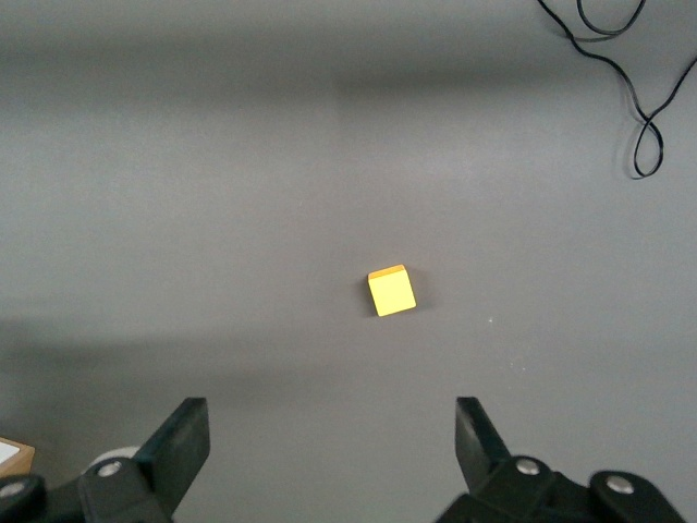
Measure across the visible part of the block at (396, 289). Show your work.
Real span ≈ 5.3 cm
Endpoints: (371, 296), (411, 285)
Span in the image = √((411 − 371)² + (296 − 285)²) = 41 px
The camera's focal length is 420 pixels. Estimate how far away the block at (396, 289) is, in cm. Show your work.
Depth = focal length × real span / span in the image = 420 × 5.3 / 41 = 54.3 cm
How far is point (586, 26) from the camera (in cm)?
54.0
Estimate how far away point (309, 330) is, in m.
0.60
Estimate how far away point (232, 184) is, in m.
0.58
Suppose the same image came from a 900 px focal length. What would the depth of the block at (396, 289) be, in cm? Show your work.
Depth = focal length × real span / span in the image = 900 × 5.3 / 41 = 116.3 cm
